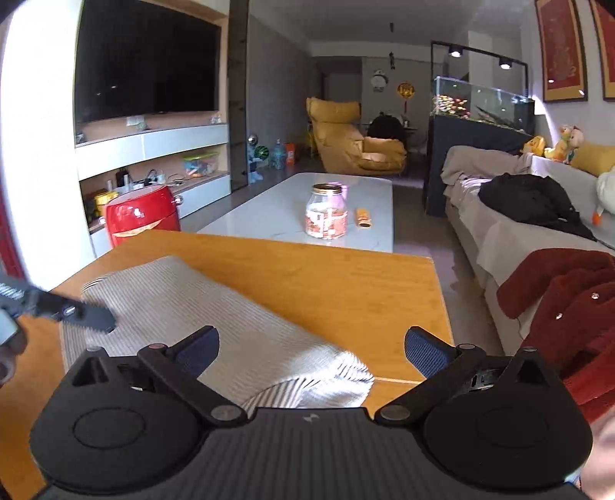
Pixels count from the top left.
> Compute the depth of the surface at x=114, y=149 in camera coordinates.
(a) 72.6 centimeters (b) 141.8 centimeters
(b)
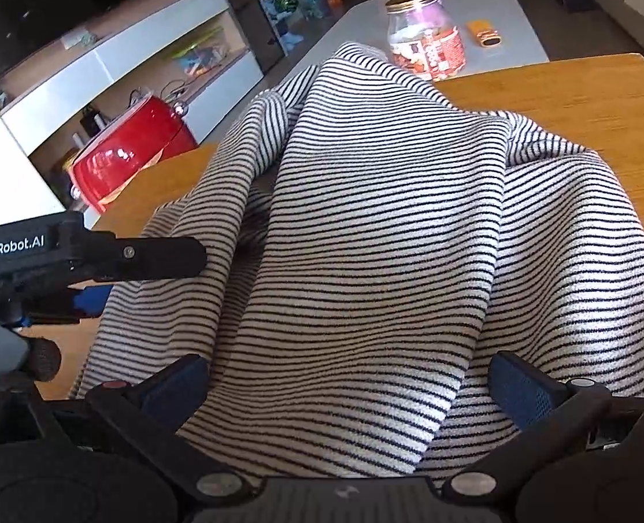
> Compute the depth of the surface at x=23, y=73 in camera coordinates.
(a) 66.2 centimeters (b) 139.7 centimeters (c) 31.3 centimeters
(b)
